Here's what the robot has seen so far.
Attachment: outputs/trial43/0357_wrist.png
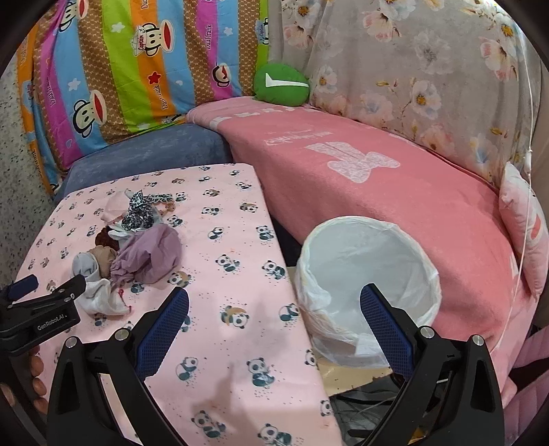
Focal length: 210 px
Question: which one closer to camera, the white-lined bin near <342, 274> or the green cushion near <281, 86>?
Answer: the white-lined bin

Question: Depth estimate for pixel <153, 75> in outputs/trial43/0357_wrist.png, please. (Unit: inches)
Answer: 26.2 in

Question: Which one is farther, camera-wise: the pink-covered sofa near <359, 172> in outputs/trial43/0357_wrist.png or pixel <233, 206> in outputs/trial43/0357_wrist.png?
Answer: the pink-covered sofa near <359, 172> in outputs/trial43/0357_wrist.png

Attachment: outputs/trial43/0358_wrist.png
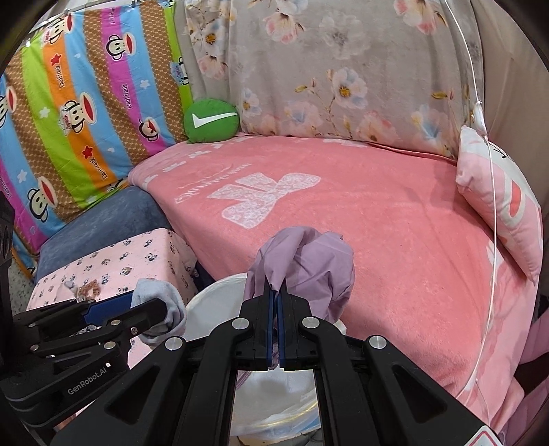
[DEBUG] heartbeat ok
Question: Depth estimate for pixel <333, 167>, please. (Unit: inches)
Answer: 23.3 in

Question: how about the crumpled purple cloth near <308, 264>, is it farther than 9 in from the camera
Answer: no

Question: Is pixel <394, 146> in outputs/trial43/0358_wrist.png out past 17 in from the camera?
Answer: yes

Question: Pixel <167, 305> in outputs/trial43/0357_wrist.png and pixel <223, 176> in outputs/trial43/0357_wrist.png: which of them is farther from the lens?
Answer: pixel <223, 176> in outputs/trial43/0357_wrist.png

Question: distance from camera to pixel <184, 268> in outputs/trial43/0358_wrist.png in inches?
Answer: 21.6 in

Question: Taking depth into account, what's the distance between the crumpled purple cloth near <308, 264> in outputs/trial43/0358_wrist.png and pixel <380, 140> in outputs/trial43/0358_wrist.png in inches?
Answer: 30.7 in

